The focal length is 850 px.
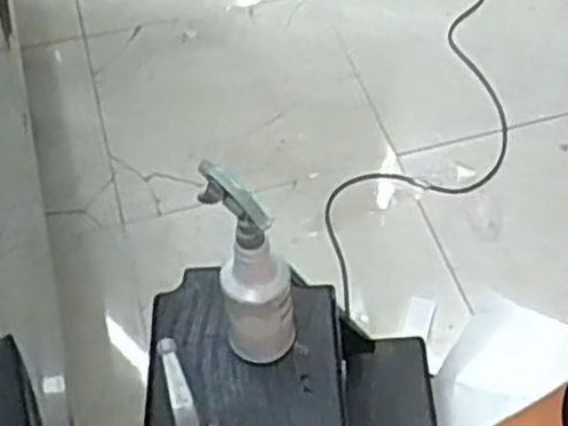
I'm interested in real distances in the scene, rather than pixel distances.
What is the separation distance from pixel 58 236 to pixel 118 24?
78.2 cm

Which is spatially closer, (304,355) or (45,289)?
(304,355)

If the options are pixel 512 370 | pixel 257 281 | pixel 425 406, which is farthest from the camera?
pixel 512 370

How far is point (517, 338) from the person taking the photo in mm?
1643

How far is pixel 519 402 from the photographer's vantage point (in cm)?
161.6

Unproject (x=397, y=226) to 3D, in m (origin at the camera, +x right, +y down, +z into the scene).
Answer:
(0.257, 0.031, 1.918)

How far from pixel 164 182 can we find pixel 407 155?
0.578 m

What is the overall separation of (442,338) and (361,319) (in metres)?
0.197

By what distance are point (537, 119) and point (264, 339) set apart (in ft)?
3.806

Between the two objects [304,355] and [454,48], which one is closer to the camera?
[304,355]

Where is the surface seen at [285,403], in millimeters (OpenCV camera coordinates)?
(2, 249, 1121)

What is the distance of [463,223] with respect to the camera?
74.90 inches

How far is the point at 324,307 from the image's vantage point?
1205 mm

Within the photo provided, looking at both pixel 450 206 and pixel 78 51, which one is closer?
pixel 450 206

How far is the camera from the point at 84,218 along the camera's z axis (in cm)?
190.1

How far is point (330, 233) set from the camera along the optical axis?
191.1 cm

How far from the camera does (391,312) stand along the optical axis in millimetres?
1820

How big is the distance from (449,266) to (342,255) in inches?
9.35

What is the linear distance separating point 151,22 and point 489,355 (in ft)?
4.395

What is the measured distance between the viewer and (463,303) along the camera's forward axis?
1746 mm

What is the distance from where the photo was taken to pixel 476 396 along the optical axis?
62.95 inches

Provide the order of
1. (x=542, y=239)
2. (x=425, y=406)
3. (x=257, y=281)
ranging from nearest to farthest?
(x=257, y=281)
(x=425, y=406)
(x=542, y=239)

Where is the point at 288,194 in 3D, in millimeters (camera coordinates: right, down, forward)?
(11, -42, 1961)
